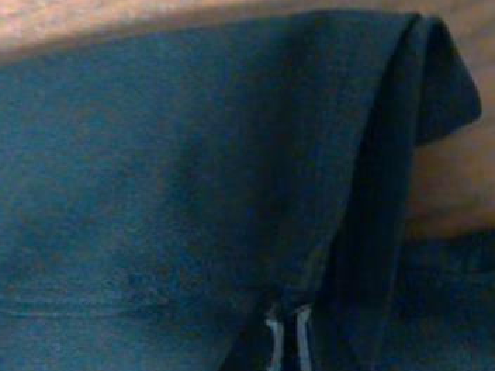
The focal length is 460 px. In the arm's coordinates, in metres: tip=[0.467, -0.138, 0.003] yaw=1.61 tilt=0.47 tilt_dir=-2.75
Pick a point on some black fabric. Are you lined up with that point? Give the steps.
Black fabric: pixel (121, 196)
Where the gripper would land: (296, 310)
Offset right in the picture ≈ -0.045 m
Offset up in the picture ≈ 0.026 m
Picture right, in the arm's axes = (cos(yaw), sin(yaw)) = (cos(1.61), sin(1.61)) = (-0.039, 0.999)
Picture up, in the arm's axes = (-sin(yaw), cos(yaw)) = (-0.999, -0.039)
Move = offset right × picture right + offset up × picture up = -0.045 × (-0.039, 0.999) + 0.026 × (-0.999, -0.039) = (-0.024, -0.046) m
New position = tip + move = (0.467, -0.138) + (-0.024, -0.046) = (0.443, -0.184) m
Length of the move = √((-0.024)² + (-0.046)²) = 0.052 m
Lined up (within 0.02 m)? 0.052 ≥ 0.02, so no
